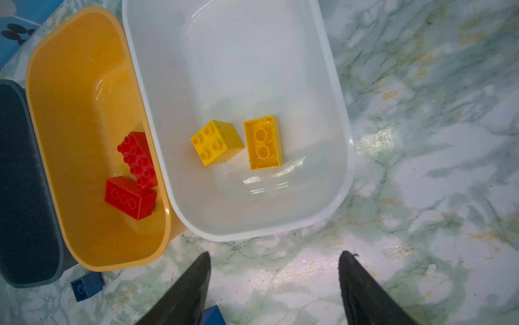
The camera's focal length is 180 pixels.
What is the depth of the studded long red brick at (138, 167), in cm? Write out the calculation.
True size ≈ 6.7 cm
Endpoints: (129, 134), (144, 188)
Size in the image = √((144 - 129)² + (188 - 134)²) = 56 px
Distance from the camera = focal length × true size / size in the image = 180 × 6.7 / 56 = 21.5 cm
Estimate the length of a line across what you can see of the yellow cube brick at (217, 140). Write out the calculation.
True size ≈ 4.6 cm
Endpoints: (197, 152), (235, 131)
Size in the image = √((235 - 197)² + (152 - 131)²) = 43 px
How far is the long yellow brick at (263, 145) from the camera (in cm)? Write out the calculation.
True size ≈ 4.8 cm
Endpoints: (260, 118), (267, 168)
Size in the image = √((267 - 260)² + (168 - 118)²) = 50 px
Distance from the camera = focal length × true size / size in the image = 180 × 4.8 / 50 = 17.3 cm
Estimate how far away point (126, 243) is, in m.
0.239
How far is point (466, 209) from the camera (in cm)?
16.1
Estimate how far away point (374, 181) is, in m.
0.179
